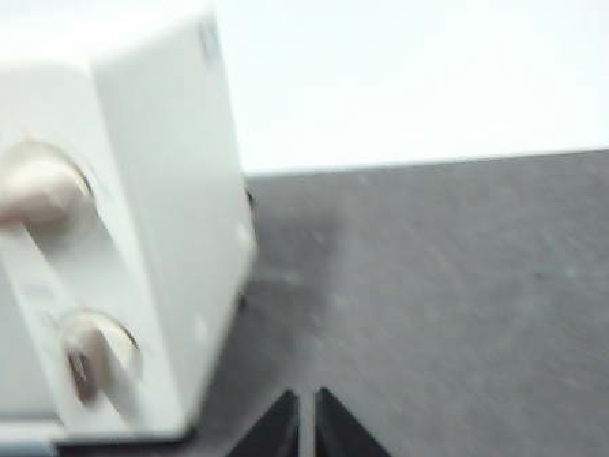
camera to the spot at pixel (x=453, y=326) distance pls
I need it in centimetres. Roughly is fine.
41 cm

Where along the depth axis is the spot at pixel (x=154, y=317), counting from the camera in centimetres? Roughly is fine.
27 cm

Work out how far the spot at pixel (x=250, y=287) is from the camera's viewpoint. I need it in centimetres. Roughly is fine.
49 cm

I want to know how far the spot at pixel (x=205, y=427) is from the camera. I need it in centimetres. Roughly is fine.
34 cm

